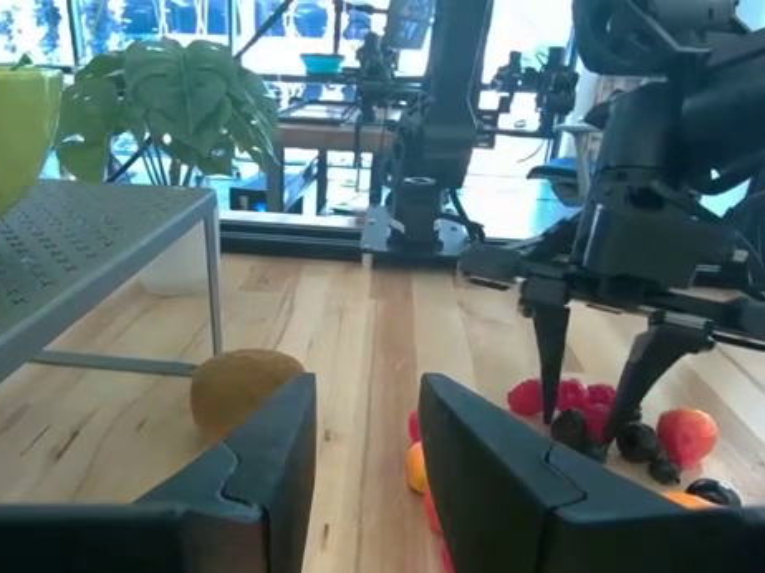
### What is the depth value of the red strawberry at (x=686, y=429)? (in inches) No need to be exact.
12

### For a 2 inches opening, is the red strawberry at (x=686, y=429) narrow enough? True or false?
True

